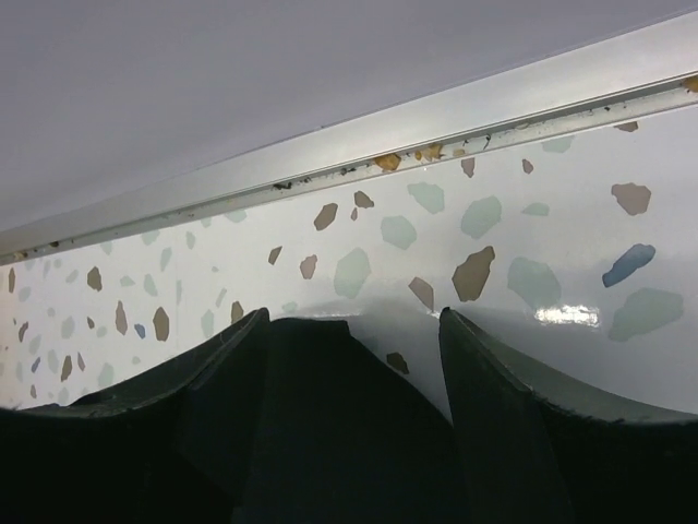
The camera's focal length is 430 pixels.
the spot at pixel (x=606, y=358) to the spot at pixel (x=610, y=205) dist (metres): 0.05
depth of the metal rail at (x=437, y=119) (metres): 0.16
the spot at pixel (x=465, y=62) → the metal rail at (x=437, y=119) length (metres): 0.02
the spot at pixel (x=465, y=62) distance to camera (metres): 0.15
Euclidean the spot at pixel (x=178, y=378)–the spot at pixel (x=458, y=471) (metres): 0.10
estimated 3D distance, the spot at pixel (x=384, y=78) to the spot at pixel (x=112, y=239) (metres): 0.21
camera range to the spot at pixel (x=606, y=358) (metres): 0.13
